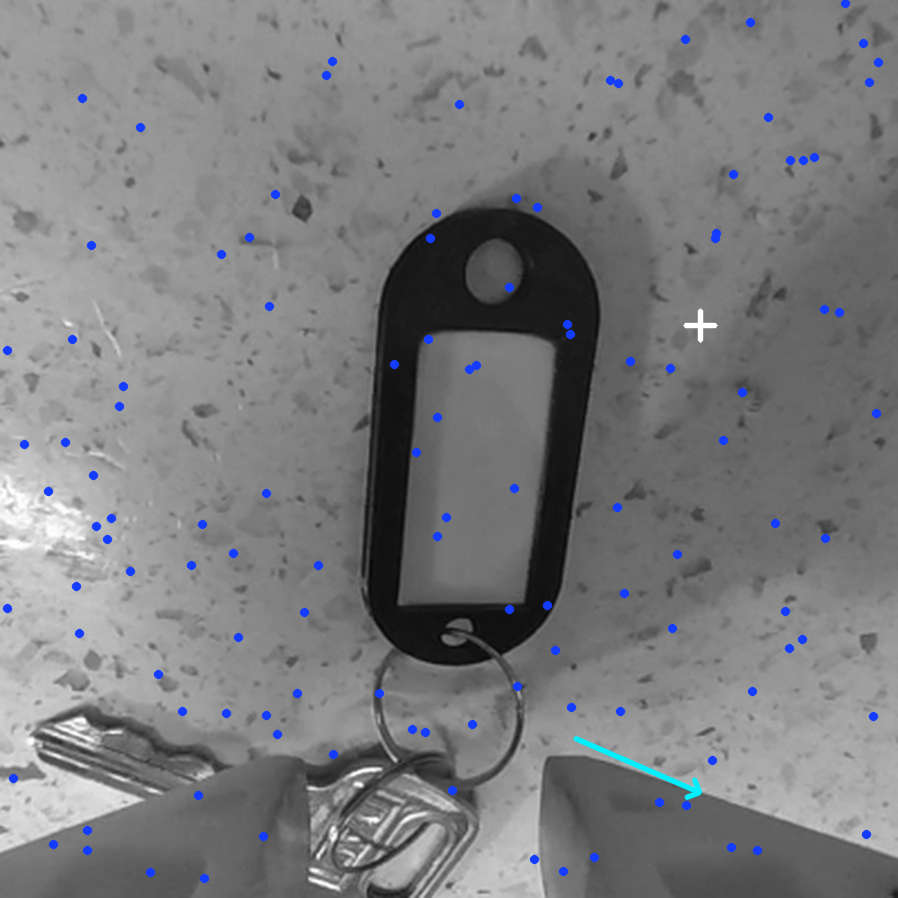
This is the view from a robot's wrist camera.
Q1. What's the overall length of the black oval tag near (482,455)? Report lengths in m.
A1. 0.050

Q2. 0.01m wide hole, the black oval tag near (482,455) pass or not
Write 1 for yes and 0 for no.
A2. 0

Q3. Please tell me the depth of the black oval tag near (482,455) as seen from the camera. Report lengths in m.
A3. 0.094

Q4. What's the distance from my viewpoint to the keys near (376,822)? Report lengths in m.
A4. 0.109

